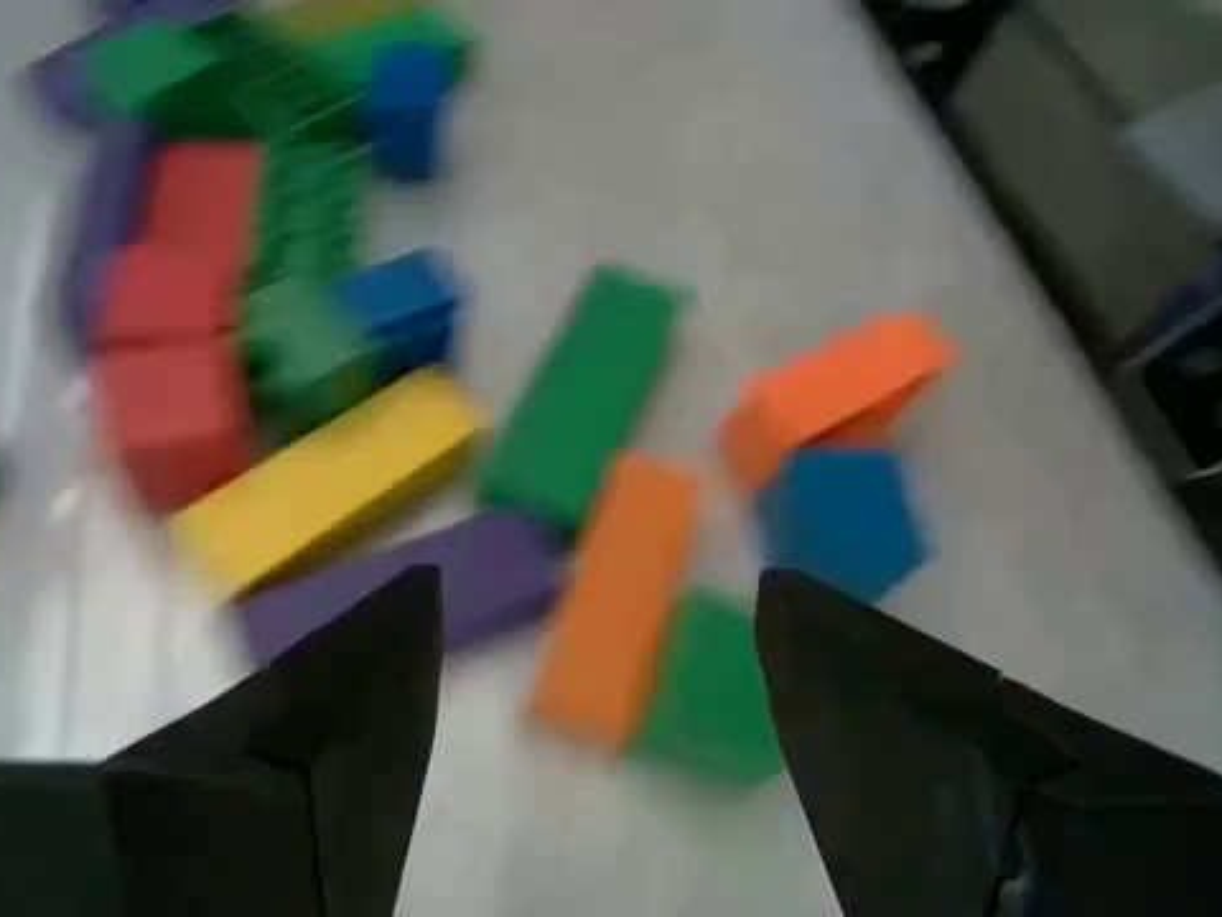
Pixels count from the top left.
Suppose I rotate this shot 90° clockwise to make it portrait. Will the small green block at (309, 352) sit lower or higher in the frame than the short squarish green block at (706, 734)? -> higher
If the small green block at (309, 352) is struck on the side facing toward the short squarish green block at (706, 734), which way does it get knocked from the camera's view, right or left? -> left
